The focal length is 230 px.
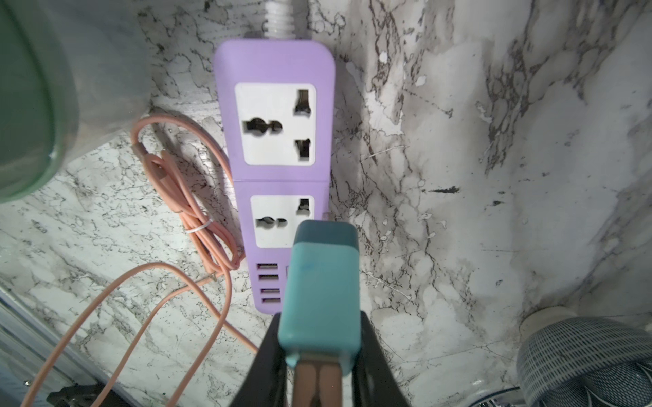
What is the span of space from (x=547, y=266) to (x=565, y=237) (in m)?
0.030

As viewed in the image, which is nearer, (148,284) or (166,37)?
(166,37)

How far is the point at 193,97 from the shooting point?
12.5 cm

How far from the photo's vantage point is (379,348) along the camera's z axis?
0.239ft

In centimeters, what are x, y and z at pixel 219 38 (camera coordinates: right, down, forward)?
(-4.8, -7.3, 11.2)

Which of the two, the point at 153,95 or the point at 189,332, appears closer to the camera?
the point at 153,95

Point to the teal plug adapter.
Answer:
[322, 292]

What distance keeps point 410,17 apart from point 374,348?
0.134m

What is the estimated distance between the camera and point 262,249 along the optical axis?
0.138m

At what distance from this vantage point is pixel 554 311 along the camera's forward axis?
0.225 metres

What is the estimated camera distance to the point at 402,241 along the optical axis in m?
0.179

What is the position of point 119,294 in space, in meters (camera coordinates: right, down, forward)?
(-0.175, 0.080, 0.200)

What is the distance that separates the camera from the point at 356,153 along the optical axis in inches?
5.62

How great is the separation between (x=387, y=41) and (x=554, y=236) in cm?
19.7

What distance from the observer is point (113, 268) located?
0.606 ft

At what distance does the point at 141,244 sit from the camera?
0.173 meters

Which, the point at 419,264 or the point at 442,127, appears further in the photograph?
the point at 419,264

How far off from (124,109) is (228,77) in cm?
5.5
